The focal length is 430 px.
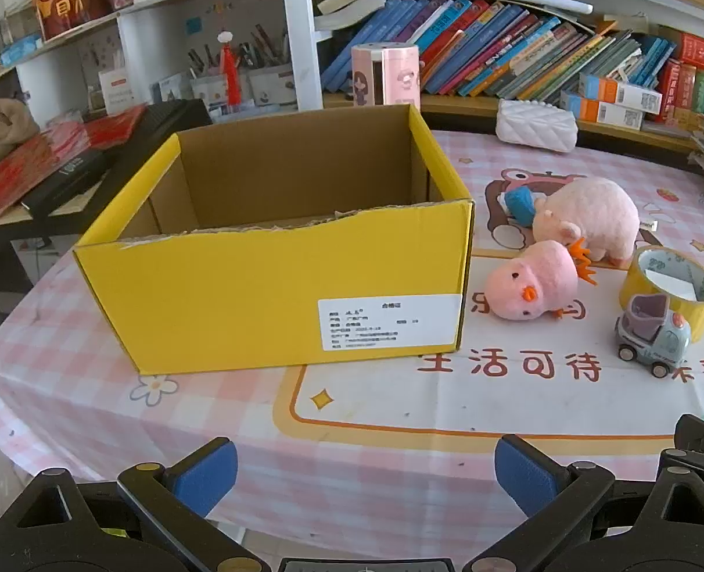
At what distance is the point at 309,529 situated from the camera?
1.006ft

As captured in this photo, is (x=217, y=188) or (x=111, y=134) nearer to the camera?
(x=217, y=188)

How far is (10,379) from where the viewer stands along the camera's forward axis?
31.0 cm

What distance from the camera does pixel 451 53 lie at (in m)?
0.667

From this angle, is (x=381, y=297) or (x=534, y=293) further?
(x=534, y=293)

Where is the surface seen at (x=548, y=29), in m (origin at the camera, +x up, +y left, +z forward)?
(0.447, -0.321, 0.591)

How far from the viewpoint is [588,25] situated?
1.947 feet

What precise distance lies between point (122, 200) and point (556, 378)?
33.2 centimetres

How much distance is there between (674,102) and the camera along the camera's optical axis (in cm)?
61.4

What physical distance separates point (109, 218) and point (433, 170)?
227mm

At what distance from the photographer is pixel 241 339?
10.89 inches

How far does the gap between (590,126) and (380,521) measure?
676mm

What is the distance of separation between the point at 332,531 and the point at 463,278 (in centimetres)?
21.4

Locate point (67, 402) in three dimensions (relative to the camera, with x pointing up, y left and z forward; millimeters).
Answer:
(-87, 233, 288)

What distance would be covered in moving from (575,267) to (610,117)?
18.84 inches

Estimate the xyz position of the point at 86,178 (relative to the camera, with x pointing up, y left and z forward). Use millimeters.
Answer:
(184, 427, 595)

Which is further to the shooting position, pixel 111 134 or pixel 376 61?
pixel 111 134

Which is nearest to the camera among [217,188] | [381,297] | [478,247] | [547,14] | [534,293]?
[381,297]

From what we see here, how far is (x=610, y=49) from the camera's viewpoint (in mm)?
581

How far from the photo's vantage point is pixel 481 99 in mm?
697

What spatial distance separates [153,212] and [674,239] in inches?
21.40

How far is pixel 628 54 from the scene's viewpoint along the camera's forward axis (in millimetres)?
572

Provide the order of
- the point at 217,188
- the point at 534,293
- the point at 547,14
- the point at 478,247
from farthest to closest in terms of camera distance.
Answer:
the point at 547,14
the point at 217,188
the point at 478,247
the point at 534,293
